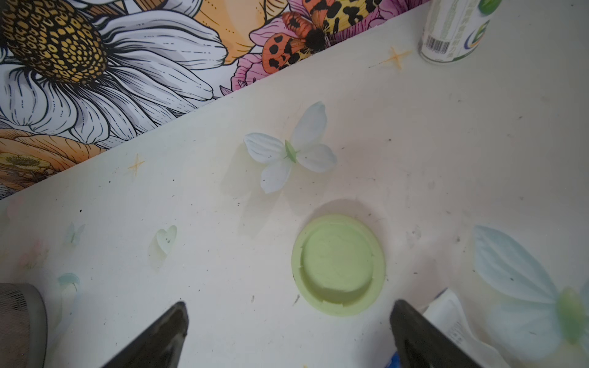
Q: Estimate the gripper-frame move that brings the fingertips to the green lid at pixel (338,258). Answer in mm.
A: 44 to the right, 47 down, 81 forward
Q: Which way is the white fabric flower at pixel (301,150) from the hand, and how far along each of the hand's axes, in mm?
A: 12 to the right, 24 up, 163 forward
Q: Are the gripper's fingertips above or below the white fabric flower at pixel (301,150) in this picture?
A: below
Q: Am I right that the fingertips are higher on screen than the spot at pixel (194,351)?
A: yes
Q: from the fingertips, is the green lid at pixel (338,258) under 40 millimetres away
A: no
